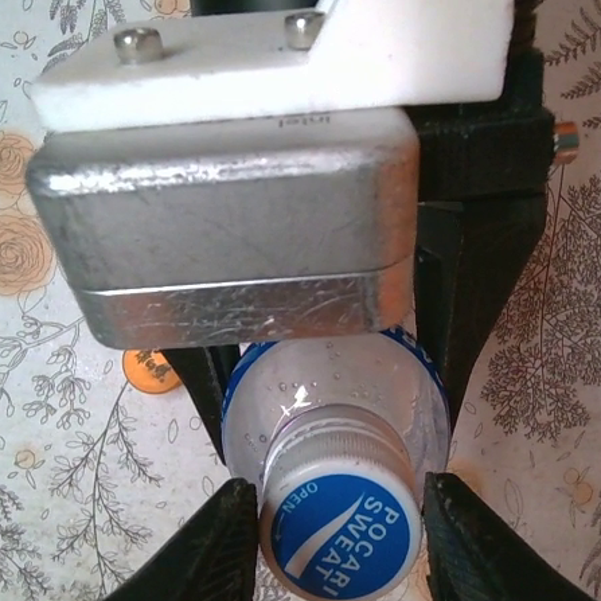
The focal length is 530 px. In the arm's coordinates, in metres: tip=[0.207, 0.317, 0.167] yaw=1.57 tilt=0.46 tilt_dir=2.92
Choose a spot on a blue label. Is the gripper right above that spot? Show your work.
Blue label: at (339, 535)
Where the gripper would land: (342, 500)
Gap right in the image ~ -0.001 m
Gap up in the image ~ -0.005 m
Image right, in the arm's axes = (cos(yaw), sin(yaw)) = (cos(1.57), sin(1.57)) = (0.001, 1.000)
Image up, in the arm's axes = (-sin(yaw), cos(yaw)) = (-1.000, 0.001)
Move = gap right * image right + gap up * image up = -0.001 * (0.001, 1.000) + (-0.005) * (-1.000, 0.001) = (0.005, -0.001) m
Goal = tip + move = (0.207, 0.317) + (0.005, -0.001) = (0.212, 0.316) m
Length of the move = sqrt(0.005**2 + (-0.001)**2) = 0.005 m
Lined up (within 0.02 m)? 0.005 < 0.02, so yes
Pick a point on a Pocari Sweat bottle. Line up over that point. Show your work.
Pocari Sweat bottle: at (336, 424)
Where the gripper would land: (342, 500)
Gap right in the image ~ 0.000 m
Gap up in the image ~ 0.013 m
Image right, in the arm's axes = (cos(yaw), sin(yaw)) = (cos(1.57), sin(1.57)) = (0.001, 1.000)
Image up, in the arm's axes = (-sin(yaw), cos(yaw)) = (-1.000, 0.001)
Move = gap right * image right + gap up * image up = 0.000 * (0.001, 1.000) + 0.013 * (-1.000, 0.001) = (-0.013, 0.000) m
Goal = tip + move = (0.207, 0.317) + (-0.013, 0.000) = (0.194, 0.317) m
Length of the move = sqrt((-0.013)**2 + 0.000**2) = 0.013 m
Already lined up (within 0.02 m)? 0.013 < 0.02, so yes
